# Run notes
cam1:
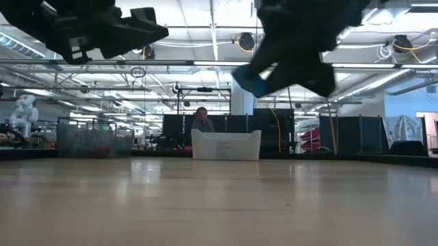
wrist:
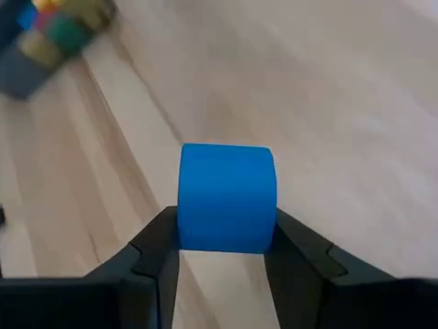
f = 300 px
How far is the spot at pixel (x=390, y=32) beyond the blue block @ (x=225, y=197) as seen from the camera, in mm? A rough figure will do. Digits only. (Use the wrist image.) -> 132
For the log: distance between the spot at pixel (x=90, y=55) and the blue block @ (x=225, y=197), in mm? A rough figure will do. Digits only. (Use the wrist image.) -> 324
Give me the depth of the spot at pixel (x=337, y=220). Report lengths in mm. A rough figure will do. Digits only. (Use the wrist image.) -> 192
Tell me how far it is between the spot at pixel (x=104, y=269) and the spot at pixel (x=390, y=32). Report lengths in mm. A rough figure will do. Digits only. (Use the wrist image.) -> 245
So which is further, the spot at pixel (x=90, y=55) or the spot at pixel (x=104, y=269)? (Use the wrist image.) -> spot at pixel (x=90, y=55)
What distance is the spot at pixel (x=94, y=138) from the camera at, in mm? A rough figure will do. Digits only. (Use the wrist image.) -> 292
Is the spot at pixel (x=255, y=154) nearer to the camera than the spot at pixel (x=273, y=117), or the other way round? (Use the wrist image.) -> spot at pixel (x=255, y=154)
